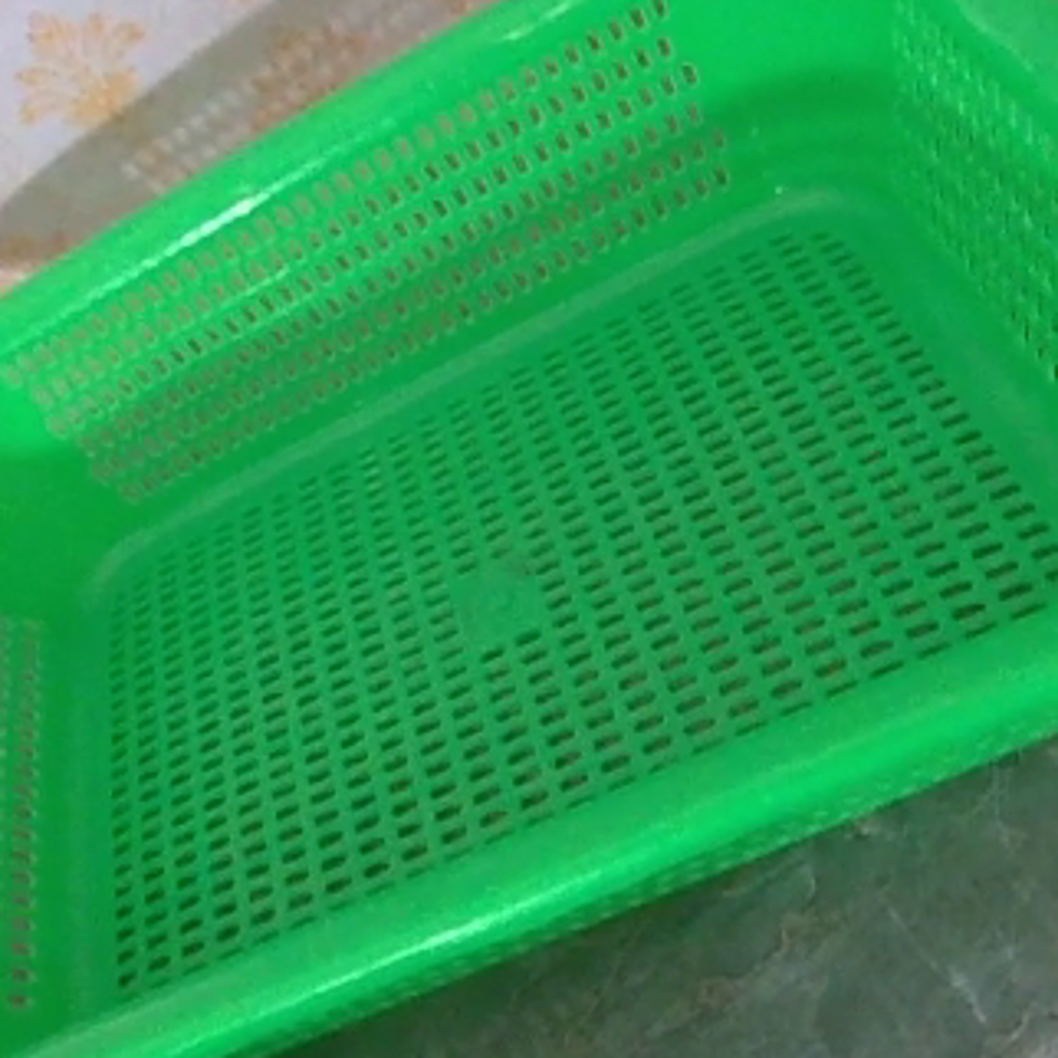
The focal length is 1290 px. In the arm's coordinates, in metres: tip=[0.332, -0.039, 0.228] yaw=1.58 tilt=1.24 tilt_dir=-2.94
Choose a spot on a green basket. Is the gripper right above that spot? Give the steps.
Green basket: at (740, 392)
Where the gripper would land: below the image
Error right in the image ≈ -0.003 m
Error up in the image ≈ 0.225 m
Image right, in the arm's axes = (cos(yaw), sin(yaw)) = (cos(1.58), sin(1.58)) = (-0.009, 1.000)
Image up, in the arm's axes = (-sin(yaw), cos(yaw)) = (-1.000, -0.009)
Move = error right × image right + error up × image up = -0.003 × (-0.009, 1.000) + 0.225 × (-1.000, -0.009) = (-0.225, -0.005) m
Target = tip + move = (0.332, -0.039) + (-0.225, -0.005) = (0.107, -0.044) m
Distance to move = √((-0.225)² + (-0.005)²) = 0.225 m
Lined up (within 0.02 m)? 0.225 ≥ 0.02, so no
